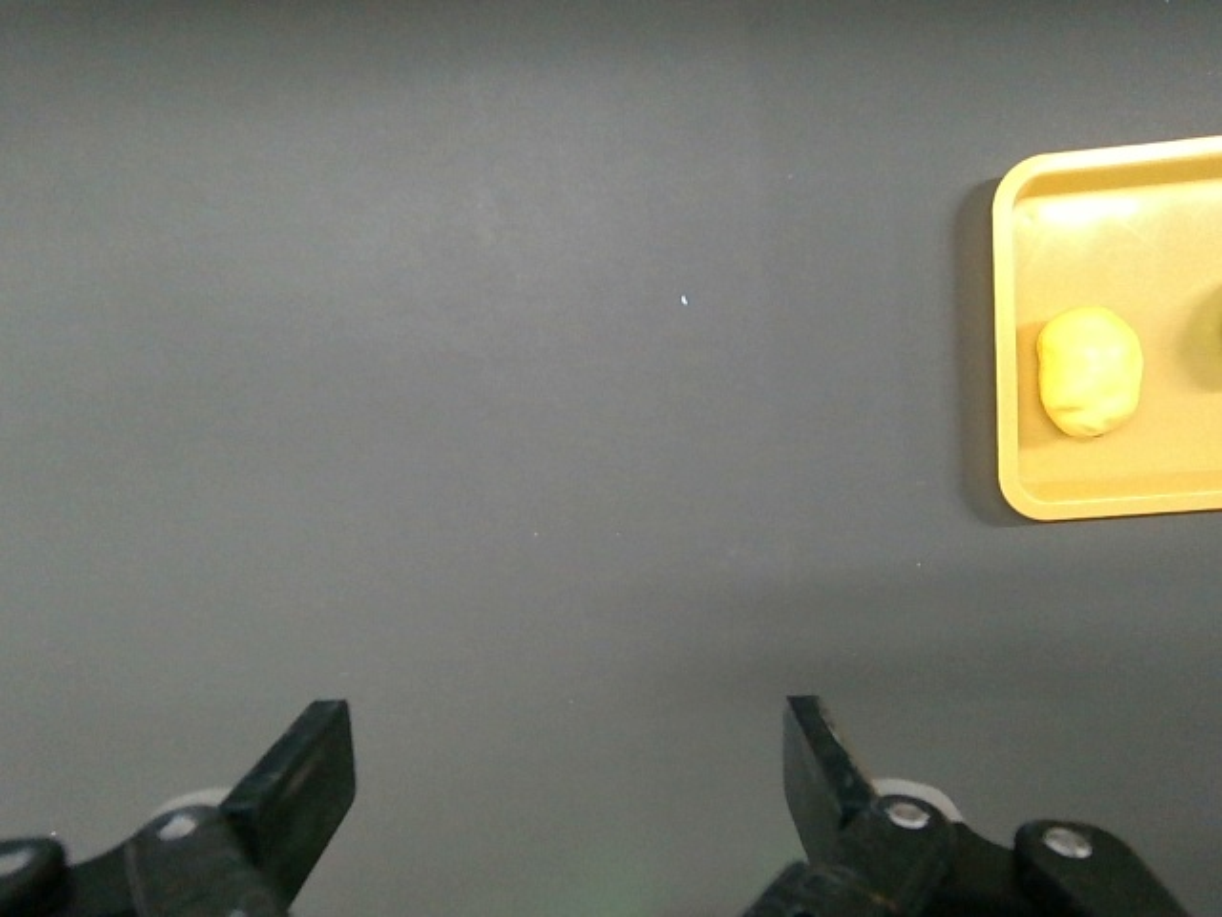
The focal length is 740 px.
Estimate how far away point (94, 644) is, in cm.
64.3
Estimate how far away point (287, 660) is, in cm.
63.3
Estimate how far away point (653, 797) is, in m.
0.626
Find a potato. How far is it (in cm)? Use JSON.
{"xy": [1089, 373], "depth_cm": 50.9}
